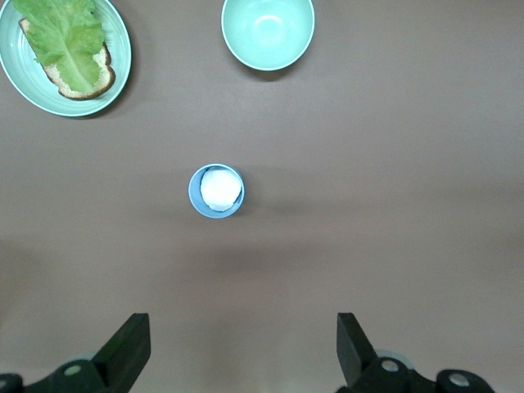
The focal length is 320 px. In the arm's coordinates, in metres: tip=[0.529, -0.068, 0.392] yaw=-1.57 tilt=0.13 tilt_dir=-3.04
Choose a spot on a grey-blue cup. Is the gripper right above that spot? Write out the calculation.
Grey-blue cup: pixel (239, 201)
Where the gripper would land: (255, 185)
Gap right in the image ≈ -0.024 m
Gap up in the image ≈ -0.015 m
Image right, in the arm's axes = (cos(yaw), sin(yaw)) = (cos(-1.57), sin(-1.57)) = (0.001, -1.000)
Image up, in the arm's axes = (-sin(yaw), cos(yaw)) = (1.000, 0.001)
Move = gap right · image right + gap up · image up = -0.024 · (0.001, -1.000) + (-0.015) · (1.000, 0.001) = (-0.015, 0.024) m
Goal = tip + move = (0.529, -0.068) + (-0.015, 0.024) = (0.514, -0.044) m
Length of the move = √((-0.015)² + 0.024²) = 0.028 m
Lined up (within 0.02 m)? 0.028 ≥ 0.02, so no
